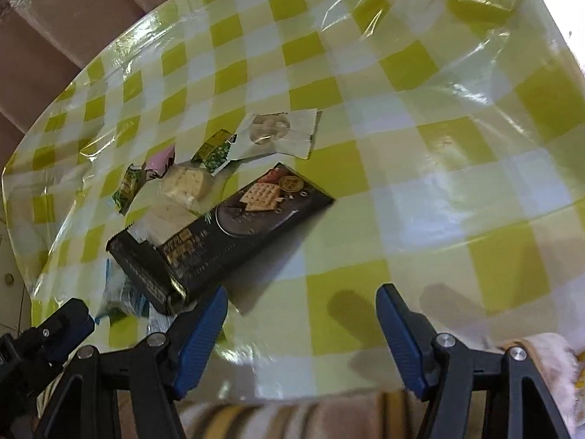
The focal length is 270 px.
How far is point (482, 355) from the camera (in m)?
0.065
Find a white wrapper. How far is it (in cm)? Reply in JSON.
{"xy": [277, 131], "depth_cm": 24.6}
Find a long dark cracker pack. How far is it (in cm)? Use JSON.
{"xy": [229, 227], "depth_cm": 18.2}
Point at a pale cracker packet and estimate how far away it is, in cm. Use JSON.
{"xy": [181, 185], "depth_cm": 25.0}
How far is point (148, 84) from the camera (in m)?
0.401
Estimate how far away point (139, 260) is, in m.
0.197
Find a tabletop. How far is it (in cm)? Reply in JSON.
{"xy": [450, 157], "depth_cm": 19.0}
